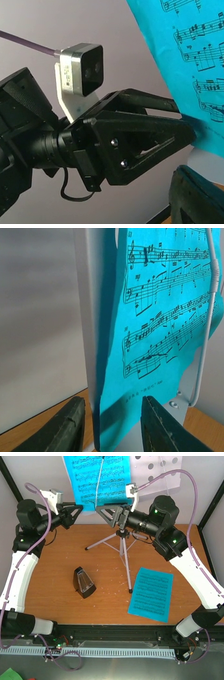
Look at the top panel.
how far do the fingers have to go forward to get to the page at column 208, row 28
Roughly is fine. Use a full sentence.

Ignoring sideways offset, the page at column 208, row 28 is ahead of the fingertips along the approach axis by 80 millimetres.

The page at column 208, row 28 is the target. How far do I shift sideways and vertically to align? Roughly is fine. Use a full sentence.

Depth aside, aligning with the page at column 208, row 28 needs a move of 75 millimetres to the right and 34 millimetres up.

